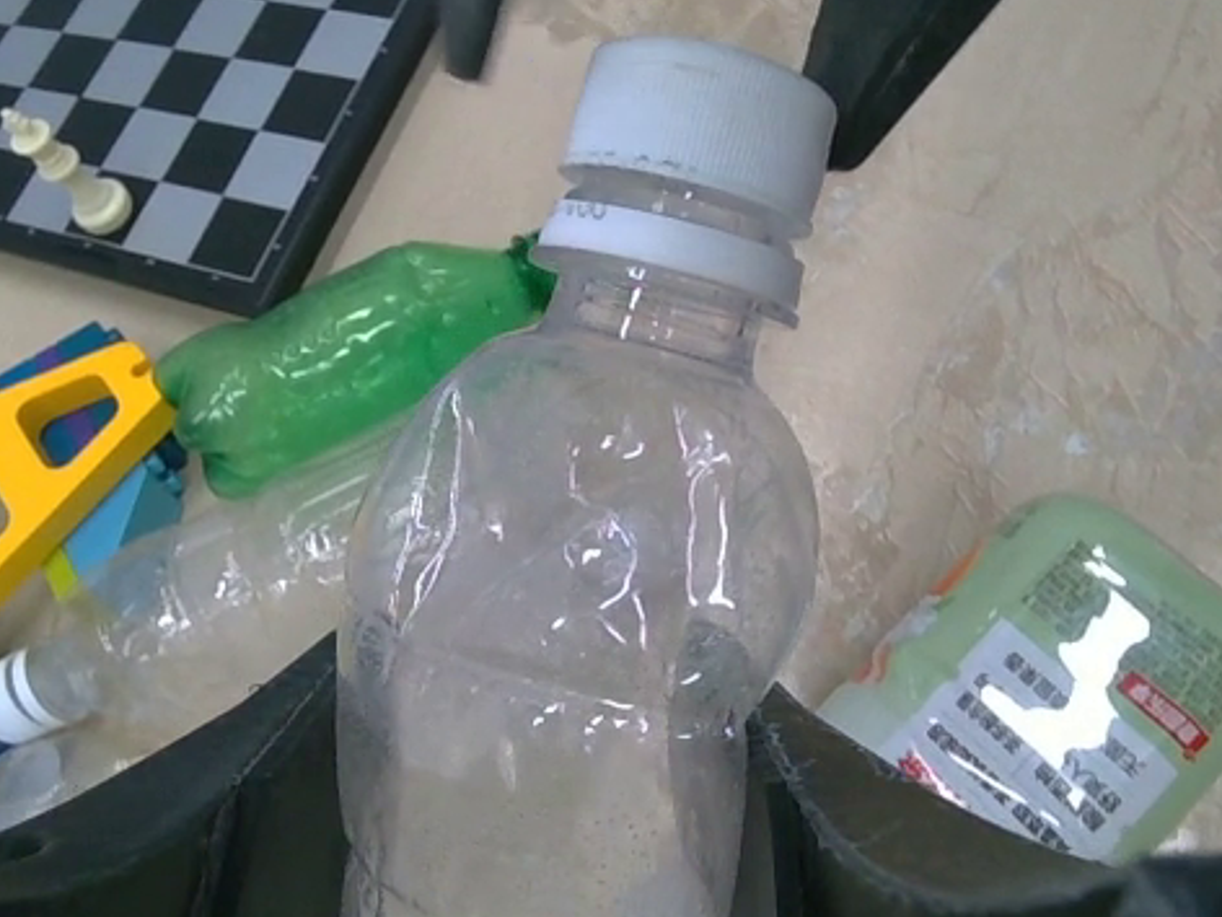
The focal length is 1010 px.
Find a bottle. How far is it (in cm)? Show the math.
Pixel: (583, 547)
Endpoints: (352, 554), (811, 592)
Size in pixels = √((811 − 352)² + (592 − 554)²) = 461 px
Actual size ≈ 4.9 cm
Depth = focal length × actual size ÷ size in pixels = 1010 × 4.9 ÷ 461 = 10.7 cm
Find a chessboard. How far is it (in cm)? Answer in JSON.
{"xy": [221, 37], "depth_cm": 47.2}
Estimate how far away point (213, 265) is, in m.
0.422
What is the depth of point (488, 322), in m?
0.368
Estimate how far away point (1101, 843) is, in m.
0.231
